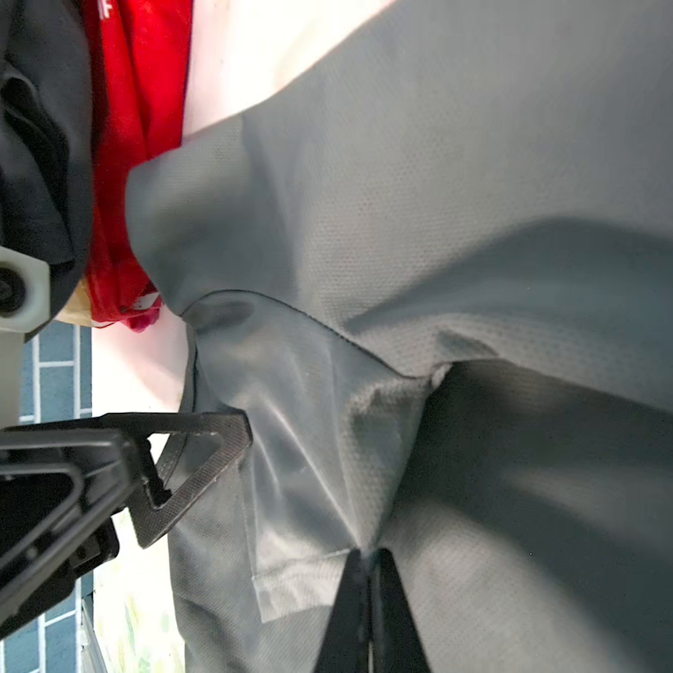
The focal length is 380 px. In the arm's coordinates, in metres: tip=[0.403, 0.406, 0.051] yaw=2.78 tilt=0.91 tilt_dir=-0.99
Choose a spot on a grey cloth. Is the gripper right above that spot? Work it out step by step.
Grey cloth: pixel (586, 194)
Where the gripper would land: (434, 528)
Offset right in the picture ≈ 0.044 m
Offset up in the picture ≈ 0.082 m
Picture right, in the arm's axes = (cos(yaw), sin(yaw)) = (cos(2.78), sin(2.78)) = (-0.935, 0.354)
Picture up, in the arm's axes = (-sin(yaw), cos(yaw)) = (-0.354, -0.935)
Move = offset right * picture right + offset up * picture up = 0.044 * (-0.935, 0.354) + 0.082 * (-0.354, -0.935) = (-0.070, -0.061) m
New position = tip + move = (0.403, 0.406) + (-0.070, -0.061) = (0.333, 0.345) m
Length of the move = sqrt((-0.070)^2 + (-0.061)^2) = 0.093 m
Lined up (within 0.02 m)? 0.093 >= 0.02, so no
